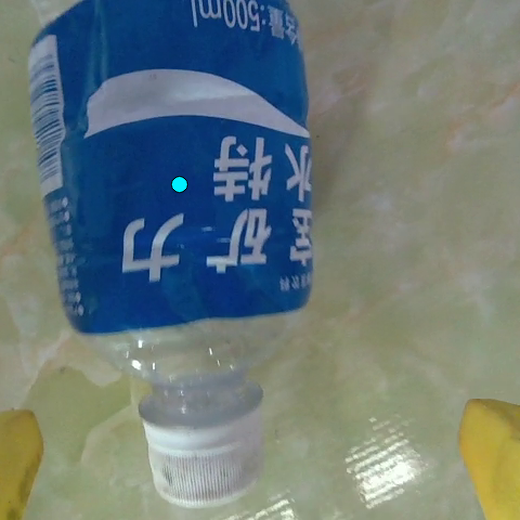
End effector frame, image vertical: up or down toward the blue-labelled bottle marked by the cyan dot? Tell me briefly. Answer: Head up to aim at the blue-labelled bottle marked by the cyan dot.
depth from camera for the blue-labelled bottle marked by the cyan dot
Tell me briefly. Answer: It's about 79 millimetres away.
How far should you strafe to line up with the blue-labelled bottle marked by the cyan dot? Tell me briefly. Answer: 13 millimetres to the left, approximately.
